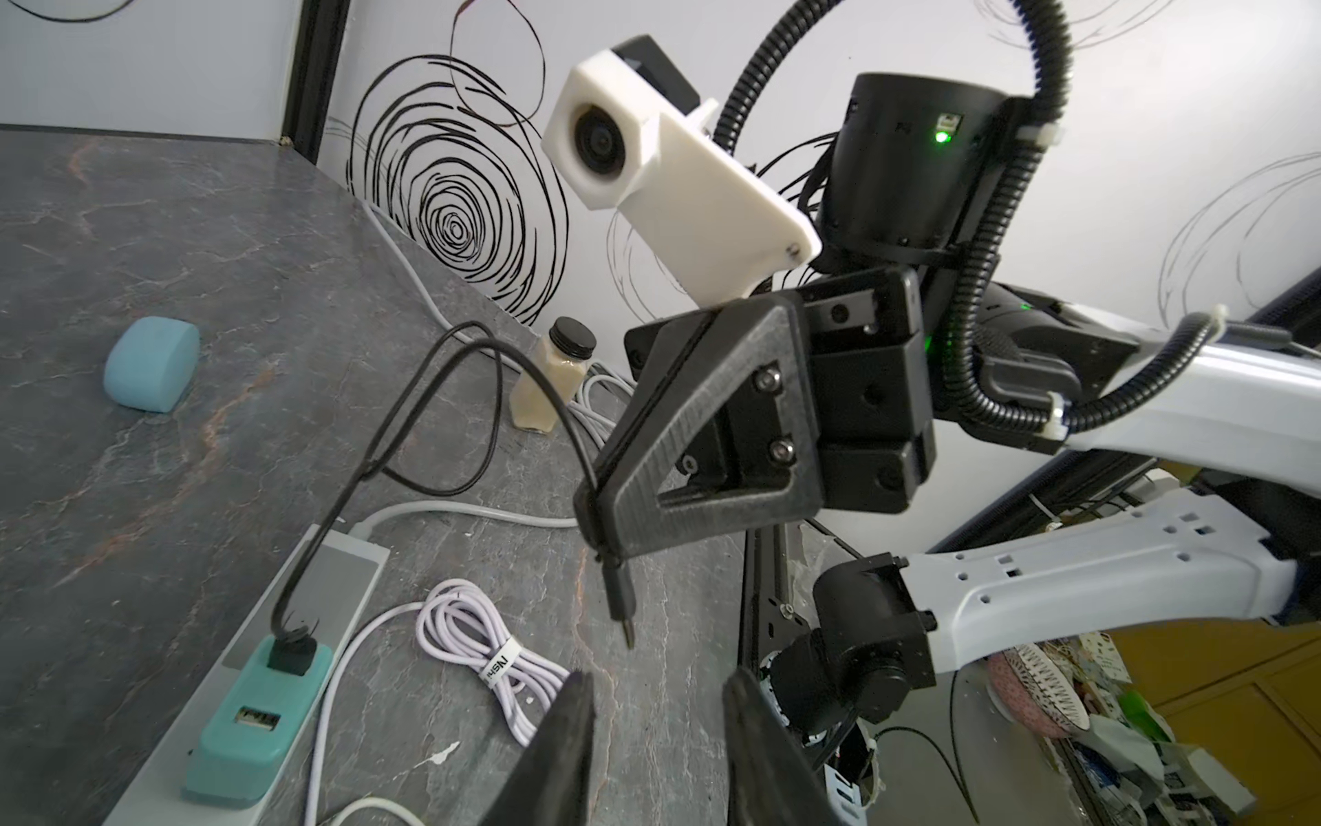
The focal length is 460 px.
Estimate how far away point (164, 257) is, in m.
0.355
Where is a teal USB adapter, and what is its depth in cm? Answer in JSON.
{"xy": [253, 716], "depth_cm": 16.4}
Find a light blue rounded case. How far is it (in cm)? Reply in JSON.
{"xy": [153, 365], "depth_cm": 26.2}
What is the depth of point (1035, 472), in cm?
59.5
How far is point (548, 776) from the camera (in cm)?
6.5
